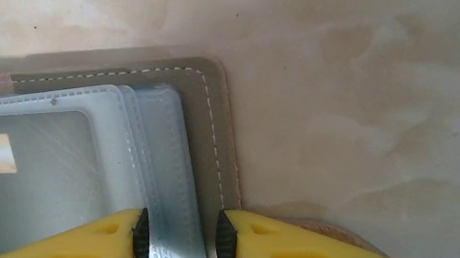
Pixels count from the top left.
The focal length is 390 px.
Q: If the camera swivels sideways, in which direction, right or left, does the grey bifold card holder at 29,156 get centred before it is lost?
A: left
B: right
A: A
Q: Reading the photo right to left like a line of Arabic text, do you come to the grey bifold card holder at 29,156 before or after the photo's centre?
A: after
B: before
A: A
